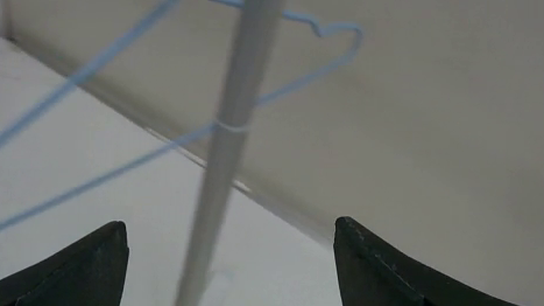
Q: Report the depth value at the white upright post at (x=220, y=180). Round it. Don't use digits.
A: eleven inches
Q: State whether the white upright post at (x=220, y=180) appears left or right of the gripper.
A: left
